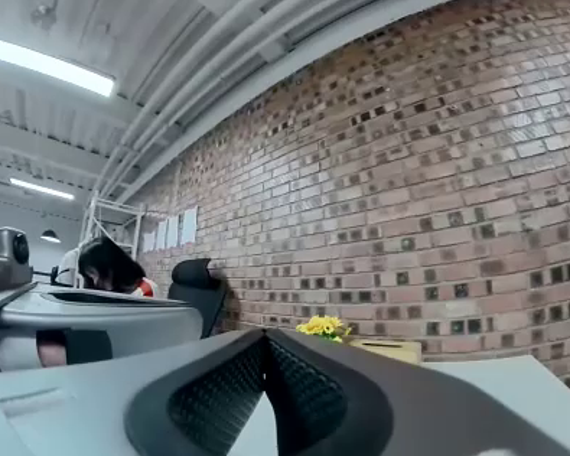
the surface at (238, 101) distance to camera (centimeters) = 144
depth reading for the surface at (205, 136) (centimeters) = 169
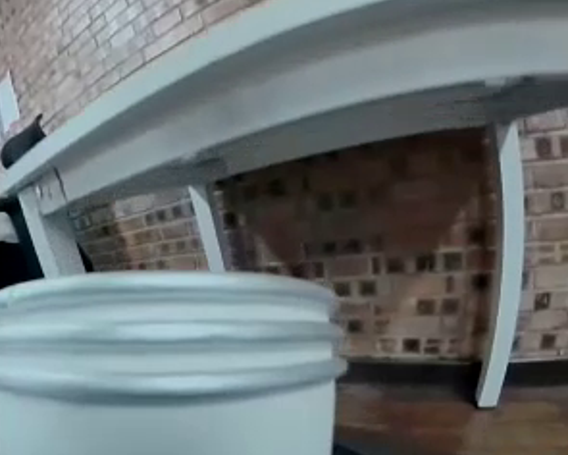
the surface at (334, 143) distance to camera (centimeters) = 64
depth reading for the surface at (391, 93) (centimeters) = 18
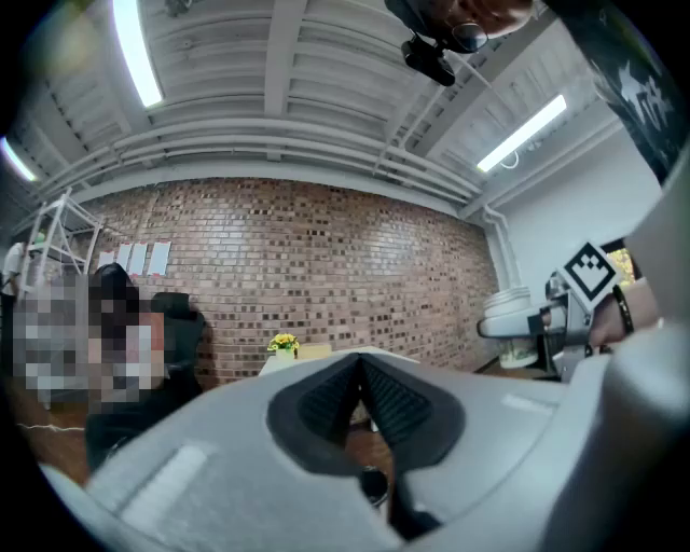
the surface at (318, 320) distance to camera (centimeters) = 114
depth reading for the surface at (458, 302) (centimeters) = 158
